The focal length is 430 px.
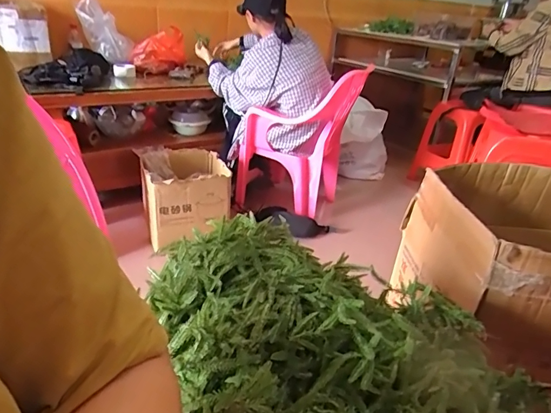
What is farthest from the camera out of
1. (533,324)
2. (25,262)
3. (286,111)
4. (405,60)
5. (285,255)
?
(405,60)

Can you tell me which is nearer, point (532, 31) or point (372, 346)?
point (372, 346)

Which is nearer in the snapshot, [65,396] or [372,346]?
[65,396]

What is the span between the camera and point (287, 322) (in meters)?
0.571

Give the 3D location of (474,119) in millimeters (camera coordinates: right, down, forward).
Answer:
(957, -420, 2063)

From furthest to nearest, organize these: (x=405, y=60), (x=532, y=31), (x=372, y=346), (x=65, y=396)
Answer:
(x=405, y=60)
(x=532, y=31)
(x=372, y=346)
(x=65, y=396)

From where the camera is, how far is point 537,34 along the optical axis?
1.992 meters

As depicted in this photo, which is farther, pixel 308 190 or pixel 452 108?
pixel 452 108

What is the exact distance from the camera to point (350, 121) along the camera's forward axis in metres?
2.234

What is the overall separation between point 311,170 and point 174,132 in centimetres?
69.5

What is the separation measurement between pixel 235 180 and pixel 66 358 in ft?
5.603

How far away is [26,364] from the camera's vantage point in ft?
0.662

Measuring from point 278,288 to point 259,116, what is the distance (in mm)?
1170

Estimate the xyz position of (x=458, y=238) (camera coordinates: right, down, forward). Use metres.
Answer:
(0.427, 0.074, 0.997)

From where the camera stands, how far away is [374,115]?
7.597 ft

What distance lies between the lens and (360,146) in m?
2.200

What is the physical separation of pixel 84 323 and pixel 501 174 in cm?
132.7

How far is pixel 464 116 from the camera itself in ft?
6.962

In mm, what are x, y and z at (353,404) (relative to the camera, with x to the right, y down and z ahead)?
(96, 244, 530)

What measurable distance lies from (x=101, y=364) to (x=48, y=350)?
30 mm

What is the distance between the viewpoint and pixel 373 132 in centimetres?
233.0

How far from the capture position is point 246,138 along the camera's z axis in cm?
178.1

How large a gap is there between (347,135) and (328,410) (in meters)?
1.909
